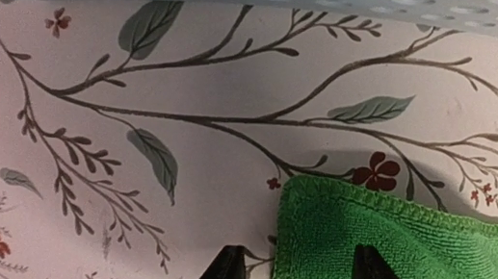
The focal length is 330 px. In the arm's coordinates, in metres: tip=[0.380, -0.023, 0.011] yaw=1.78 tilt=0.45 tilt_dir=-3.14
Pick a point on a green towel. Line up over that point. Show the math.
Green towel: at (480, 276)
Where the gripper would land: (297, 248)
Gap right in the image ≈ 0.074 m
Gap up in the image ≈ -0.023 m
Image right, in the arm's axes = (cos(yaw), sin(yaw)) = (cos(1.78), sin(1.78)) = (-0.208, 0.978)
Image up, in the arm's axes = (-sin(yaw), cos(yaw)) = (-0.978, -0.208)
Move = gap right × image right + gap up × image up = 0.074 × (-0.208, 0.978) + (-0.023) × (-0.978, -0.208) = (0.007, 0.077) m
Goal = tip + move = (0.380, -0.023) + (0.007, 0.077) = (0.387, 0.054) m
Length of the move = √(0.007² + 0.077²) = 0.077 m
Lined up to begin with (within 0.02 m)? 0.077 ≥ 0.02, so no
